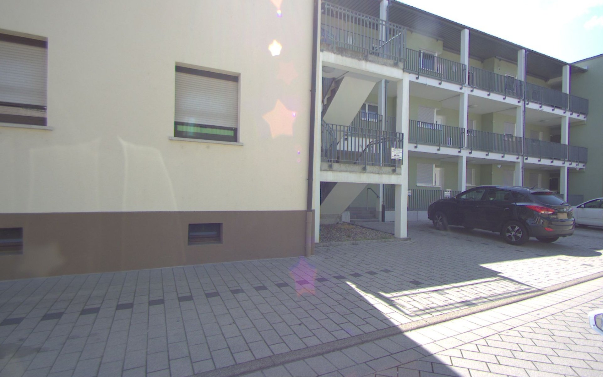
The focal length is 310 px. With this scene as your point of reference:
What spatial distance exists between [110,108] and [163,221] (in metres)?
2.02

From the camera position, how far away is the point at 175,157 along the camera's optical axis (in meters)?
5.61

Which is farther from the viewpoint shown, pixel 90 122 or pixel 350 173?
pixel 350 173

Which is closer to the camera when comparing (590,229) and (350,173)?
(350,173)

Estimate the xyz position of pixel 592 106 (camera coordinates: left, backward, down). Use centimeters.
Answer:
(-1889, -2020, -526)

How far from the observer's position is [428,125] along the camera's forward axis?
1663 centimetres

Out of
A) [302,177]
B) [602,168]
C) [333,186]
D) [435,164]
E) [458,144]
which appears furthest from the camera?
[602,168]

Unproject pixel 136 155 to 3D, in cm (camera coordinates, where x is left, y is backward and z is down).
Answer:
(289, -534, -58)

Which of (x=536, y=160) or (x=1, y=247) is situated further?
(x=536, y=160)

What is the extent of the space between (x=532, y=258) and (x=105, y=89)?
9.03m

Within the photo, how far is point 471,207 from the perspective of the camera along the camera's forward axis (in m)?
10.3

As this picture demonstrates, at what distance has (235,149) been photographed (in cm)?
608

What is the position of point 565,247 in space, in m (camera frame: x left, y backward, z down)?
(-6.99, -8.26, 1.46)

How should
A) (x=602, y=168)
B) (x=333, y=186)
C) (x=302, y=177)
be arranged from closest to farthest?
(x=302, y=177) → (x=333, y=186) → (x=602, y=168)

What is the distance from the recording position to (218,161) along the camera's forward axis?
5954 millimetres

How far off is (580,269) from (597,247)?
3.53 metres

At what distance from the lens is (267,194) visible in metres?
6.39

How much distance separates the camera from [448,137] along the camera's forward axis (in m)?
18.4

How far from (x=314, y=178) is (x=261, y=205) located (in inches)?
77.9

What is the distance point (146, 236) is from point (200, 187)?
4.02 ft

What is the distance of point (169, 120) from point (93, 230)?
85.0 inches

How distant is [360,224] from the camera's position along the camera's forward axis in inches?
421

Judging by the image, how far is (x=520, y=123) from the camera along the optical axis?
17.6 metres
